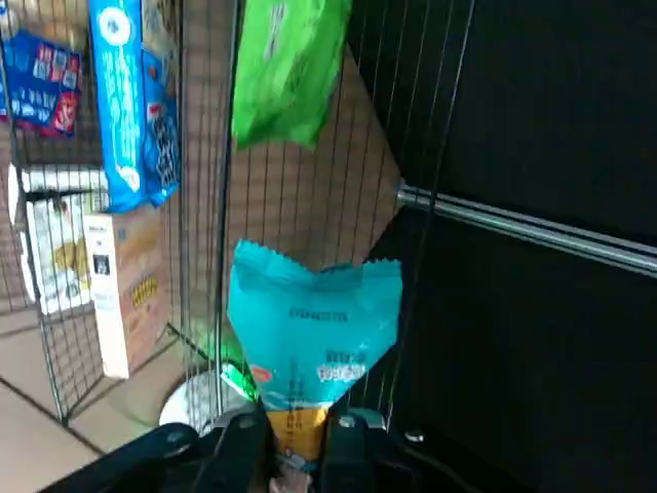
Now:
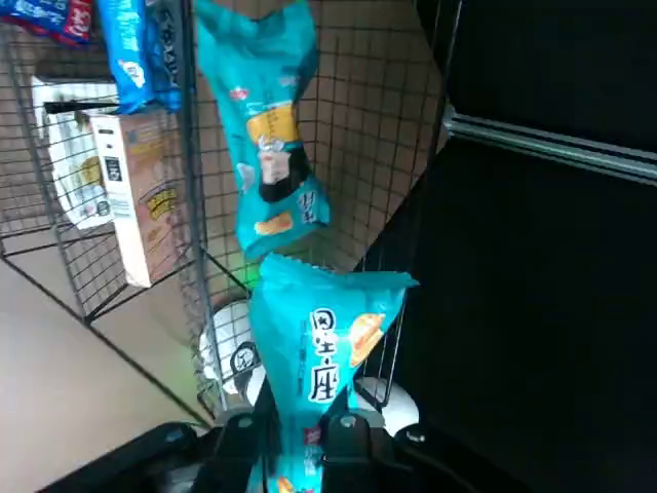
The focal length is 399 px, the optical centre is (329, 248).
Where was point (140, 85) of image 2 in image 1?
[135, 190]
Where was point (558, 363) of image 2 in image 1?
[513, 422]
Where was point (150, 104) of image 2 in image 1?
[141, 203]
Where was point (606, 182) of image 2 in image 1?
[539, 251]
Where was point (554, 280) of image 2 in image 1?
[503, 343]
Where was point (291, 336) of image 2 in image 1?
moved
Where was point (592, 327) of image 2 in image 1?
[539, 386]
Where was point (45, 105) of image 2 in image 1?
[25, 194]
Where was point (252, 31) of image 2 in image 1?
moved
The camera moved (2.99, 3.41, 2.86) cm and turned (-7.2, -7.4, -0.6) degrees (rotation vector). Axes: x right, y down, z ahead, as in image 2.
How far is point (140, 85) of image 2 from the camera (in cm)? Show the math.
In image 1: (135, 190)
Lens distortion: small
Corrected for the turn = (135, 190) rotated by (7.2, 7.4, 0.6) degrees = (192, 140)
Shift in y = 140 - 85 = 55 px
Pixels from centre = 140 - 248 = -108 px
Depth = (focal length * move down - pixels from centre * move ahead) / shift = (399 * 3.41 - (-108) * 2.86) / 55 = (1360.59 - (-308.88)) / 55 = 1669.47 / 55 = 30.4 cm
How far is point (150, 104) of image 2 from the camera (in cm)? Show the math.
In image 1: (141, 203)
Lens distortion: small
Corrected for the turn = (141, 203) rotated by (7.2, 7.4, 0.6) degrees = (198, 153)
Shift in y = 153 - 104 = 49 px
Pixels from centre = 153 - 248 = -95 px
Depth = (focal length * move down - pixels from centre * move ahead) / shift = (399 * 3.41 - (-95) * 2.86) / 49 = (1360.59 - (-271.7)) / 49 = 1632.29 / 49 = 33.3 cm
